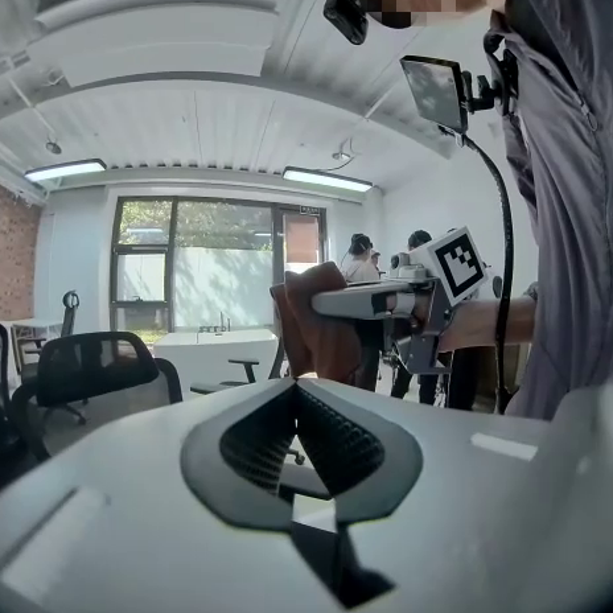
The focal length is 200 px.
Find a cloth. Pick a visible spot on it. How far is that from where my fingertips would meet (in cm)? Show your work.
Where the fingertips would meet: at (309, 373), depth ~ 11.0 cm
Cloth: at (320, 344), depth ~ 20.1 cm
Ahead = object depth - fingertip depth = 20.1 - 11.0 = 9.1 cm
Right of the fingertips ~ 1.8 cm
Down from the fingertips ~ 1.2 cm
Distance = sqrt(ahead**2 + right**2 + down**2) = sqrt(9.1**2 + 1.8**2 + 1.2**2) = 9.4 cm
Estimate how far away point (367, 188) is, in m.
2.873
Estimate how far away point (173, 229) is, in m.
2.839
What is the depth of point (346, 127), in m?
1.826
